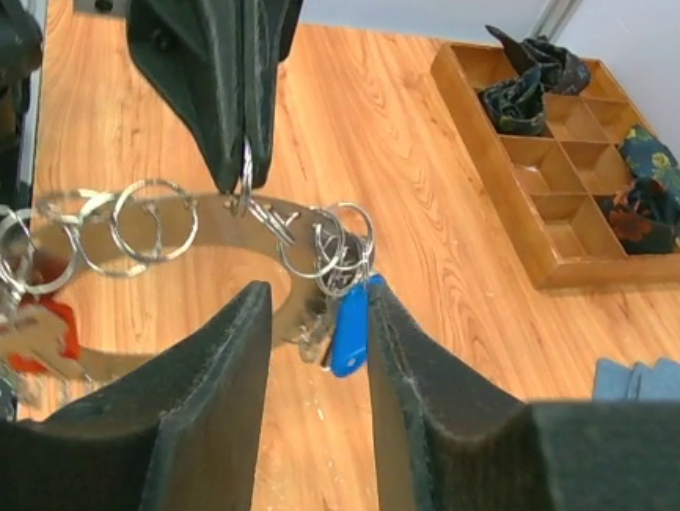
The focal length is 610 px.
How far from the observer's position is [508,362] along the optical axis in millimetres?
560

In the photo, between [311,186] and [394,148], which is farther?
[394,148]

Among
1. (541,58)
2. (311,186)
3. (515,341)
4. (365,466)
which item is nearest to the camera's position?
(365,466)

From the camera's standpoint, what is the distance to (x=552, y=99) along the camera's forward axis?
771 mm

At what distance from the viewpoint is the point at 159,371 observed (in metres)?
0.091

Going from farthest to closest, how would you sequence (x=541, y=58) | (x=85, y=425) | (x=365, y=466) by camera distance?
(x=541, y=58), (x=365, y=466), (x=85, y=425)

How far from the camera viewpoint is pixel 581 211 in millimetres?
674

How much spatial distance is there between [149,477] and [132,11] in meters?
0.178

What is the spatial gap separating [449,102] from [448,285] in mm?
280

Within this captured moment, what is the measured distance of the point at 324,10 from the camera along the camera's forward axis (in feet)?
2.781

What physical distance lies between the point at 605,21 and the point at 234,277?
686 millimetres

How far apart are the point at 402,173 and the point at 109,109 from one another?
0.312m

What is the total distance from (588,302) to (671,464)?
25.57 inches

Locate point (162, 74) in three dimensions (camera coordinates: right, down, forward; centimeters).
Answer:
(-5.9, -6.0, 20.0)

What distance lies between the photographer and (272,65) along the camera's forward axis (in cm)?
17.1

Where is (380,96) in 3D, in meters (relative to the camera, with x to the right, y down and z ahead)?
(0.050, -0.195, 0.740)

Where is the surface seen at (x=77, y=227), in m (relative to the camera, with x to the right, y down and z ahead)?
(-0.071, -0.008, 0.166)

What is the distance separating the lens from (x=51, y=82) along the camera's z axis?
1.973 feet

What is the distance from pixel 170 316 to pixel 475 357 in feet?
0.875

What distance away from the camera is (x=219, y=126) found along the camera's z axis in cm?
17.0

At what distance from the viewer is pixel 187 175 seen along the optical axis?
0.581 m

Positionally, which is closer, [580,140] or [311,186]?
[311,186]

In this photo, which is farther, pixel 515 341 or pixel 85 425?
pixel 515 341
